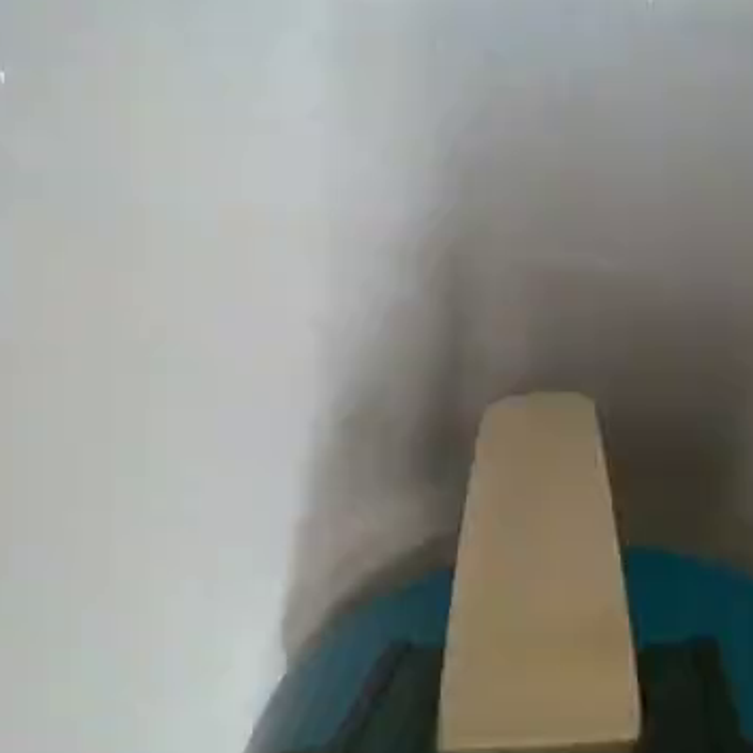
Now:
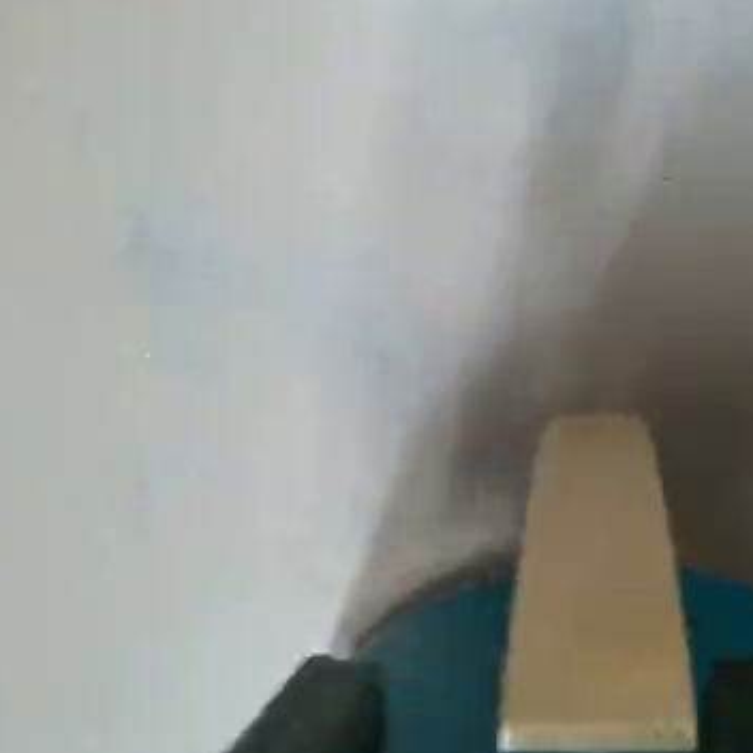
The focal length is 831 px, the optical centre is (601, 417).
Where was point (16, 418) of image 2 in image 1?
out of view
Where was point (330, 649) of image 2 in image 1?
[235, 412]
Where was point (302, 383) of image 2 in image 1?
[141, 45]
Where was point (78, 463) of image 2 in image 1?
out of view
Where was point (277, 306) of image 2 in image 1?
out of view
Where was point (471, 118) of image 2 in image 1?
out of view
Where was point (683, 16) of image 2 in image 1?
out of view
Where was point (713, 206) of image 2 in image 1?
out of view
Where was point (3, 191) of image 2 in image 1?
out of view
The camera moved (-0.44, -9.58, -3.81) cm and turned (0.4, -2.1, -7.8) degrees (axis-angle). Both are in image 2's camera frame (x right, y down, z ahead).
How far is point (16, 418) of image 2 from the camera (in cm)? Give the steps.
Same point in image 1: out of view, so can't triangulate
Estimated depth ~ 25.5 cm
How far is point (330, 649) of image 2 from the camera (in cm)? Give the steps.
Same point in image 1: (235, 412)
Lens distortion: small
Corrected for the turn = (235, 412) rotated by (-0.4, 2.1, 7.8) degrees = (274, 371)
Shift in y = 371 - 649 = -278 px
Pixels from centre = 371 - 417 = -46 px
Depth = (focal length * move down - pixels from centre * move ahead) / shift = (831 * (-9.58) - (-46) * (-3.81)) / (-278) = (-7960.98 - 175.26) / (-278) = -8136.24 / (-278) = 29.3 cm
